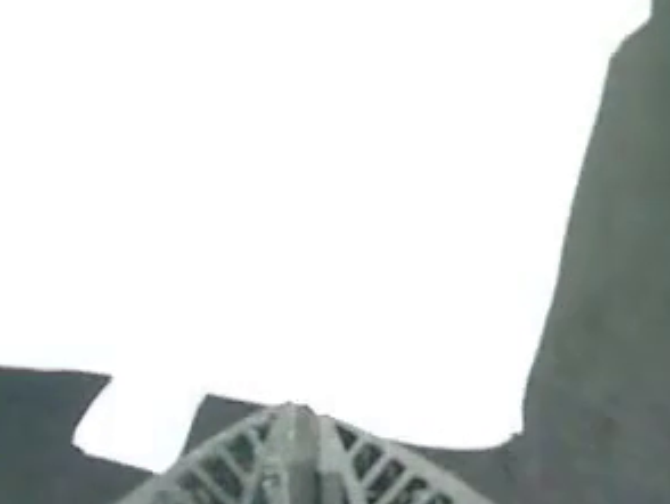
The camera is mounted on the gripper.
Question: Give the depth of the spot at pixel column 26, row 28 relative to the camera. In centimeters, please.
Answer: 18.9

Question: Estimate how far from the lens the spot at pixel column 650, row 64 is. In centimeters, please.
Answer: 18.5

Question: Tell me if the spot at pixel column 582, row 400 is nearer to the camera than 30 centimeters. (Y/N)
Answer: Y.

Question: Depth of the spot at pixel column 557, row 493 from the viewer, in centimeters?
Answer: 18.9

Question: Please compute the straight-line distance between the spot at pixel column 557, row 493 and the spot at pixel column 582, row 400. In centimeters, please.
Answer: 1.8

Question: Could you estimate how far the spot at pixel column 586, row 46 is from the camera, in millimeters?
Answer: 186

